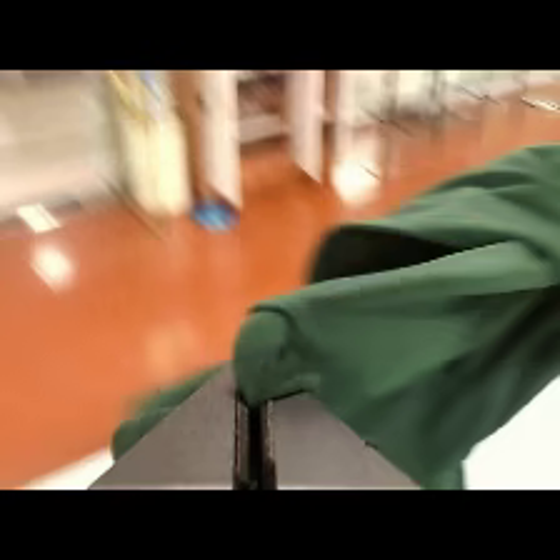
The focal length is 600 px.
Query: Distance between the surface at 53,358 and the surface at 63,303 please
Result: Straight-line distance, the surface at 53,358 to the surface at 63,303: 43 cm.
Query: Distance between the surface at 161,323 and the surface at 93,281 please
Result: Straight-line distance, the surface at 161,323 to the surface at 93,281: 54 cm.
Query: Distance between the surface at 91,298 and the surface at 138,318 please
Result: Straight-line distance, the surface at 91,298 to the surface at 138,318: 31 cm.
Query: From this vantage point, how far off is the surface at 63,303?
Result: The depth of the surface at 63,303 is 305 cm.
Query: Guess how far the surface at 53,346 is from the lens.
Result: In camera coordinates, the surface at 53,346 has a depth of 277 cm.
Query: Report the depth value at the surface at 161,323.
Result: Measured from the camera, the surface at 161,323 is 295 cm away.
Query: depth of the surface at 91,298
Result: Looking through the camera, the surface at 91,298 is about 310 cm away.
